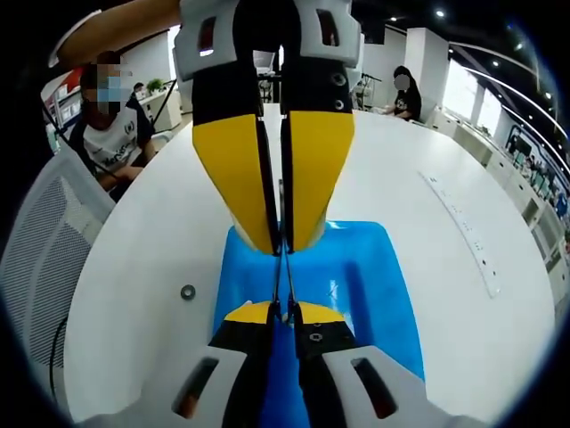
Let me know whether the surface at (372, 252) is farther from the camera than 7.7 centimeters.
yes
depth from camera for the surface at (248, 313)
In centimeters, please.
8.6 centimeters
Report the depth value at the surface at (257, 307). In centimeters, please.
9.4 centimeters
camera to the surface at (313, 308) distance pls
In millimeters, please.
92 millimeters
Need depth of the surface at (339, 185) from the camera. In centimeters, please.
26.2 centimeters
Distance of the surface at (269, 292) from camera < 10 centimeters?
no
